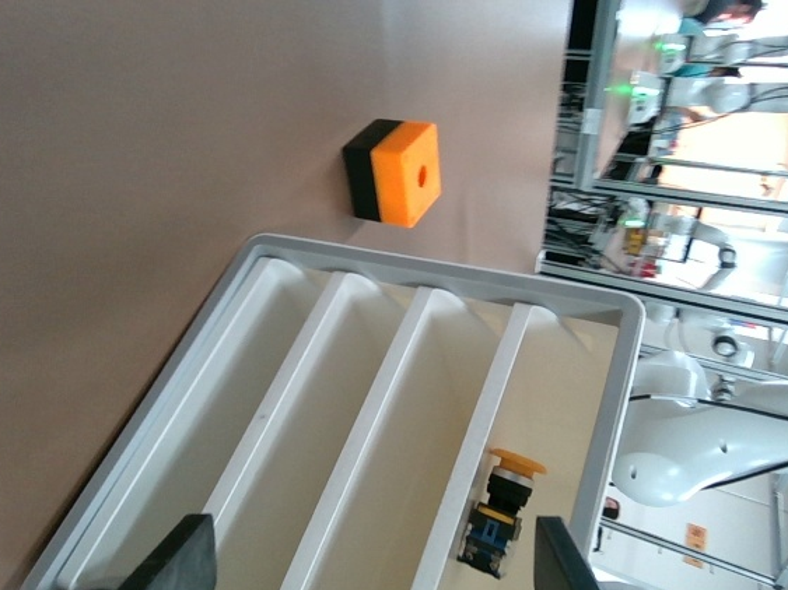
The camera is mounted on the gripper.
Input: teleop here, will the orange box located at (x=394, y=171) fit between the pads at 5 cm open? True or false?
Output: false
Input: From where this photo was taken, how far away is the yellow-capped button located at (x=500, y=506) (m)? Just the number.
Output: 0.349
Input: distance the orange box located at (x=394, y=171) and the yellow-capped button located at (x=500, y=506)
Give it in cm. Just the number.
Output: 30.7
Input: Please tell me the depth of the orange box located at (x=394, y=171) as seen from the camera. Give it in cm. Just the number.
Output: 49.3
